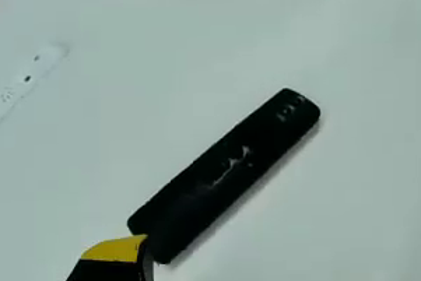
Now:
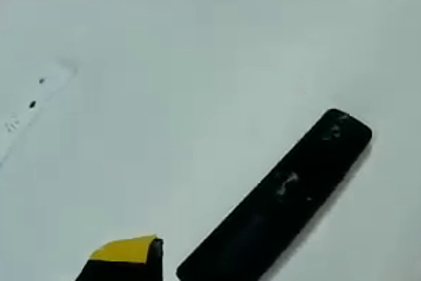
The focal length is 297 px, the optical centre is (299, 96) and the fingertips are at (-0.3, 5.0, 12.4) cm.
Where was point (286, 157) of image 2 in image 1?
[235, 128]
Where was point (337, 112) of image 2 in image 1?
[291, 92]
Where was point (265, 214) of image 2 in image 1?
[210, 178]
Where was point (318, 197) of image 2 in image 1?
[260, 167]
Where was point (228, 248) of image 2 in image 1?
[173, 204]
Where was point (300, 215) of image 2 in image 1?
[242, 183]
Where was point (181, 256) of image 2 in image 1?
[134, 211]
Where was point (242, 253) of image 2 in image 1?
[185, 210]
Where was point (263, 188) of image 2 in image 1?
[211, 156]
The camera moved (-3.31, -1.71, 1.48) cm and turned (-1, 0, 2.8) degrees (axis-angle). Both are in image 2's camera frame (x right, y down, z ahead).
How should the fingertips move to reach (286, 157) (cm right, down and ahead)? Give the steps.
Match in image 1: (235, 128)
Lens distortion: small
Corrected for the turn = (235, 128) rotated by (1, 0, -2.8) degrees = (237, 126)
Parallax in x = 237 - 286 = -49 px
Pixels from centre = 237 - 299 = -62 px
Depth = (focal length × move right - pixels from centre × move ahead) / parallax = (297 × (-3.31) - (-62) × 1.48) / (-49) = (-983.07 - (-91.76)) / (-49) = -891.31 / (-49) = 18.2 cm
Right of the camera = (x - centre x) × depth / focal length = (286 - 299) × 18.2 / 297 = -0.8 cm
Down from the camera = (y - centre y) × depth / focal length = (157 - 96) × 18.2 / 297 = 3.7 cm
Offset = (right, down, depth) - fingertips = (-0.8, 3.7, 18.2) - (-0.3, 5.0, 12.4) = (-0.5, -1.3, 5.8) cm
Between the fingers? no
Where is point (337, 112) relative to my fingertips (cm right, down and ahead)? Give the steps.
Match in image 1: (291, 92)
Lens distortion: small
Corrected for the turn = (291, 92) rotated by (1, 0, -2.8) degrees = (291, 87)
Parallax in x = 291 - 337 = -46 px
Pixels from centre = 291 - 299 = -8 px
Depth = (focal length × move right - pixels from centre × move ahead) / parallax = (297 × (-3.31) - (-8) × 1.48) / (-46) = (-983.07 - (-11.84)) / (-46) = -971.23 / (-46) = 21.1 cm
Right of the camera = (x - centre x) × depth / focal length = (337 - 299) × 21.1 / 297 = 2.7 cm
Down from the camera = (y - centre y) × depth / focal length = (112 - 96) × 21.1 / 297 = 1.1 cm
Offset = (right, down, depth) - fingertips = (2.7, 1.1, 21.1) - (-0.3, 5.0, 12.4) = (3.0, -3.9, 8.7) cm
Between the fingers? no
